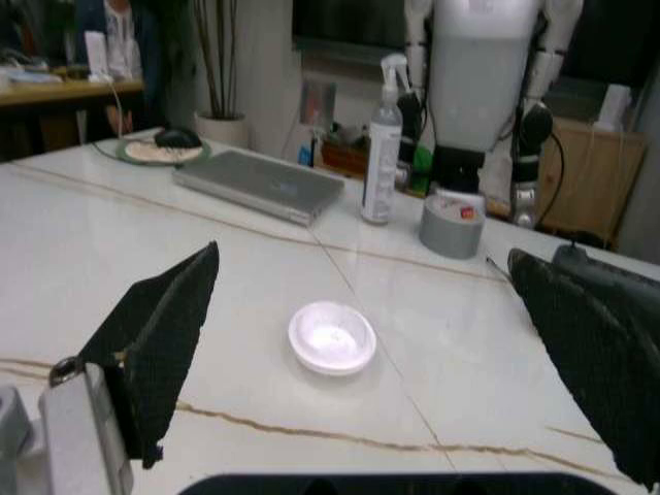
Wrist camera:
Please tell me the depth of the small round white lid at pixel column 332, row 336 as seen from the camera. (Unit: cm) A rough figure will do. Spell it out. Thirty-eight centimetres.
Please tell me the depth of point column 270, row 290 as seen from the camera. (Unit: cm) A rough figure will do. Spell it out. Forty-four centimetres.
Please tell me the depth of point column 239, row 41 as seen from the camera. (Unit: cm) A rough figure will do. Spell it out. Two hundred fifty-eight centimetres.
